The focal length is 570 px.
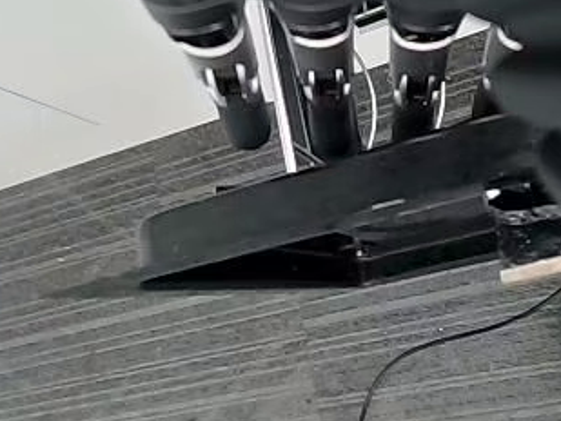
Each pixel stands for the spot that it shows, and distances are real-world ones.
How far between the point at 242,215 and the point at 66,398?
882mm

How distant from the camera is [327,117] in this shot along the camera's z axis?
174 millimetres

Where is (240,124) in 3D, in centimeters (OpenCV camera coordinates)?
(-1.0, -2.4, 16.5)

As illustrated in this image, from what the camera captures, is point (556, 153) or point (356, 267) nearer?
point (556, 153)

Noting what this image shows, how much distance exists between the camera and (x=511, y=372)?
0.624 meters

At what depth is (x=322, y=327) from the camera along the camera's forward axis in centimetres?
74.6

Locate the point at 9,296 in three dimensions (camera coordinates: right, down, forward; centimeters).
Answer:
(-41.0, 13.7, 100.5)

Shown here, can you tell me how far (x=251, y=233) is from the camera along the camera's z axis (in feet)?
0.500

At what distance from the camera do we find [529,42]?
0.057 meters

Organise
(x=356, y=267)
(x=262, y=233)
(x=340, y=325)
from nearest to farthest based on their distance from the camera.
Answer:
1. (x=262, y=233)
2. (x=356, y=267)
3. (x=340, y=325)

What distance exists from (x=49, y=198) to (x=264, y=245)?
0.889 meters

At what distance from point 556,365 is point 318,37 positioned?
1.949 feet

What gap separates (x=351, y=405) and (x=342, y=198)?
2.107 feet

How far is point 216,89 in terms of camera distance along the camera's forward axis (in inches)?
6.18

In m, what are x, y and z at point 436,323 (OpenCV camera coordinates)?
(0.191, 0.141, 0.673)

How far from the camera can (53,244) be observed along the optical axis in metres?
0.972

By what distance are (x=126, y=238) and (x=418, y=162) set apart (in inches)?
32.58

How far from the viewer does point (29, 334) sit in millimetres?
979

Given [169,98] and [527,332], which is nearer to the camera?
[527,332]

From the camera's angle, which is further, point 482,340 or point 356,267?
point 482,340

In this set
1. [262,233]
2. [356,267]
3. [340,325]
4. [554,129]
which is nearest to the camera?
[554,129]

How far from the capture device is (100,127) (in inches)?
37.54
